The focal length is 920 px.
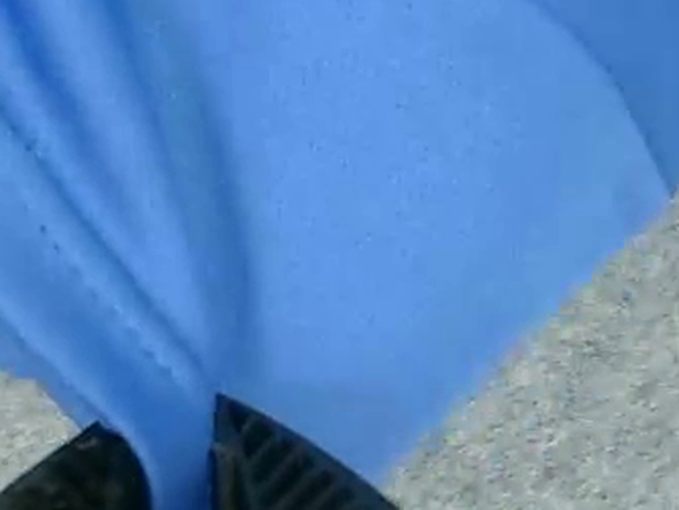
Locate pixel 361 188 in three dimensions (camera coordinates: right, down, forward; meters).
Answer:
(0.004, -0.012, 0.163)

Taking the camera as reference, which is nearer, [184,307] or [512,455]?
[184,307]

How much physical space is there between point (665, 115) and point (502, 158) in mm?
31

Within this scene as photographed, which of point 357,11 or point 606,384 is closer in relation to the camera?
point 357,11

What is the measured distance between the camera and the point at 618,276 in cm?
18.5

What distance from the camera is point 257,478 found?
117mm

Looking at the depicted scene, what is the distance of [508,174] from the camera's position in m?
0.169

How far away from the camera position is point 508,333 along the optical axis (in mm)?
177

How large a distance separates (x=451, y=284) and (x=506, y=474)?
1.92 inches

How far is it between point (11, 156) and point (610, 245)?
0.359ft

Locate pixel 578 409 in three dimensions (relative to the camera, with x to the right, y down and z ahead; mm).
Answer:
(49, 32, 194)

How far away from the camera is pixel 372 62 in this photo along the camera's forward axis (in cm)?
15.9

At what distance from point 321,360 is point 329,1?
61 mm

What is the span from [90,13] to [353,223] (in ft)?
0.184

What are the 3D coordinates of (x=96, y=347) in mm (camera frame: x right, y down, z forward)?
(-38, 14, 141)

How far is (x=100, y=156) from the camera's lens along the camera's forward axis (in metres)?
0.145

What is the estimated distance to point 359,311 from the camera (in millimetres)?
167

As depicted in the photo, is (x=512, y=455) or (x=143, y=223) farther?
(x=512, y=455)

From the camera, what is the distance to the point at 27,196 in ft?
0.462

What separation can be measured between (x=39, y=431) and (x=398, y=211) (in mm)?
77

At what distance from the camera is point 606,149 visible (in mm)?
174
